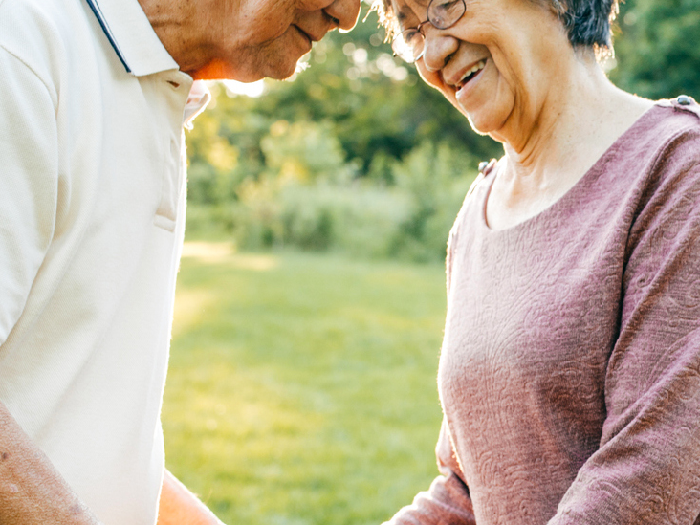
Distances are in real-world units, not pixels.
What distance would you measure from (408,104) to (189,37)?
34.3 metres

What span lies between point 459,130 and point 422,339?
26.5 metres

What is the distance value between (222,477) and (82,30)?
15.1ft

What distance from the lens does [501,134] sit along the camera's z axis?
2062mm

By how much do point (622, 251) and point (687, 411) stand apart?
27cm

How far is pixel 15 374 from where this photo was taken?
159 cm

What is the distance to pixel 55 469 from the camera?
5.07ft

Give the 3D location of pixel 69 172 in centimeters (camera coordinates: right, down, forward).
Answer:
(-37, -12, 159)

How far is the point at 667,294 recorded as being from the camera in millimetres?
1581

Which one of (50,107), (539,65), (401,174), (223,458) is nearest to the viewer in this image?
(50,107)

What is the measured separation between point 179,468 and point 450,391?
14.8ft

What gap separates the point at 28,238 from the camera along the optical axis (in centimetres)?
150

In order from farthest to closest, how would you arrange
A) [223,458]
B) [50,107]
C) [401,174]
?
[401,174] → [223,458] → [50,107]

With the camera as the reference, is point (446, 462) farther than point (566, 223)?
Yes

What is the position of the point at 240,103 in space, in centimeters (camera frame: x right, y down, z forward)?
(-305, -450, 3340)

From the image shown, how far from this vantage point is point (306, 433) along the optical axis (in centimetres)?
681

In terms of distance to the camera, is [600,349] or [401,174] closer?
[600,349]

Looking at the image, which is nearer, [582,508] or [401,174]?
[582,508]

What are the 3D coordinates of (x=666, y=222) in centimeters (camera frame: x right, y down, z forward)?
(45, -6, 161)

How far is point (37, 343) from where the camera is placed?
161 cm

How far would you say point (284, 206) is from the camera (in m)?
22.2

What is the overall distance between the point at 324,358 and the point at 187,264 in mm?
8793

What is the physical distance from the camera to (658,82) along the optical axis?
2626 centimetres
